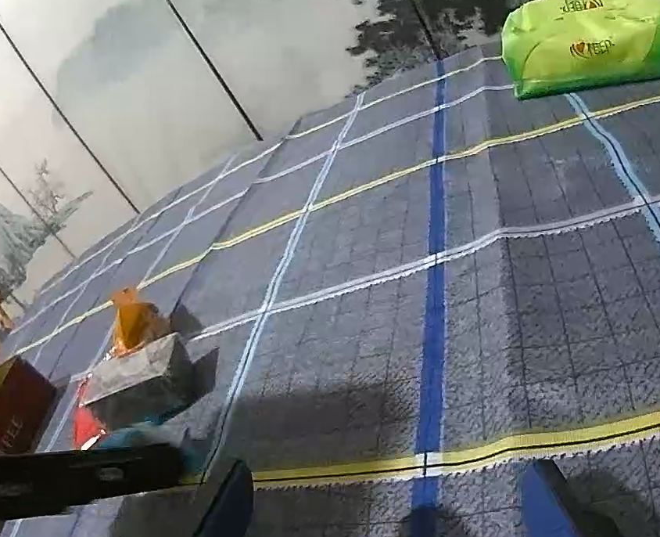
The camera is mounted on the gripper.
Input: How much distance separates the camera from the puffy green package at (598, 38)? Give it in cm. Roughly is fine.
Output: 26 cm.
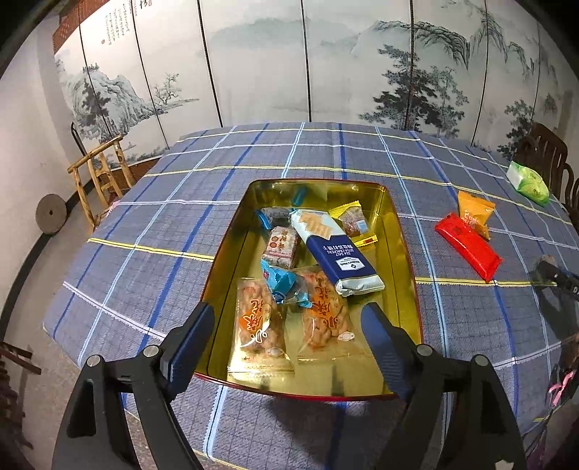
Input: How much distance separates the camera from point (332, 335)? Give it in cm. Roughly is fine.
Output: 17 cm.
